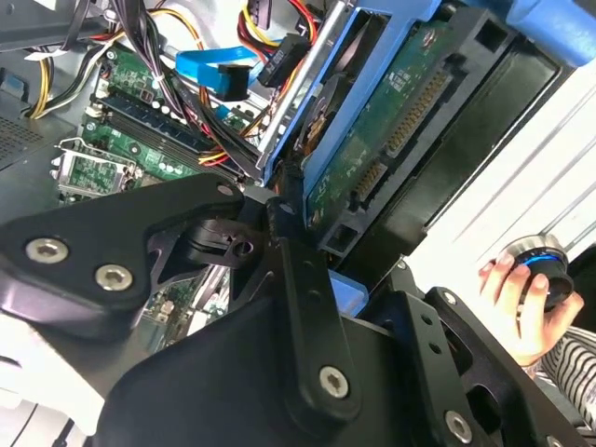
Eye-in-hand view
[request] The spot at pixel [480, 340] — depth?
[reply] Somewhere near 10 cm.
[request] Where in the image do you see the round knob, and how far from the camera (in cm)?
[reply] [545, 265], 39 cm
